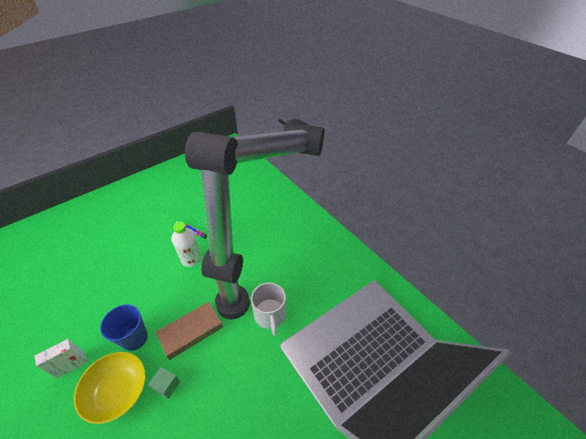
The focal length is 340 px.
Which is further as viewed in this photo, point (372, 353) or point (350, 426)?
point (372, 353)

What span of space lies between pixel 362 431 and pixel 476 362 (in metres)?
0.254

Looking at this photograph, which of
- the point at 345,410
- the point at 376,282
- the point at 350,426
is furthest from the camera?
the point at 376,282

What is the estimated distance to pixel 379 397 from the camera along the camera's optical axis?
70.4cm

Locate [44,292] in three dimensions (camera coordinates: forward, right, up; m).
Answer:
(0.910, -0.671, -0.198)

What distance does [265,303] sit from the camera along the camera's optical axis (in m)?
0.883

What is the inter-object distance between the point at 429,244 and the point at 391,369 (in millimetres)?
1279

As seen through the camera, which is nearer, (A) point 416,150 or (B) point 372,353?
(B) point 372,353

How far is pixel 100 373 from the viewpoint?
2.486 feet

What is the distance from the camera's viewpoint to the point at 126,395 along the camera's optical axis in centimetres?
73.5

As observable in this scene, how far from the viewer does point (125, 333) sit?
82.9 centimetres

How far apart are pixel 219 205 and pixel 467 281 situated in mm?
1563

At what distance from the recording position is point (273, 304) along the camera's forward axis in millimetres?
881

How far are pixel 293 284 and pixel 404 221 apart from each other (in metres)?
1.291

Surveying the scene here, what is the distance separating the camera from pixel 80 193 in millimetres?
1158

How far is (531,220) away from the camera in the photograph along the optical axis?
6.646 ft

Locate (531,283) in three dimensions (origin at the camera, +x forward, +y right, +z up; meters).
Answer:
(1.733, 1.221, -0.332)
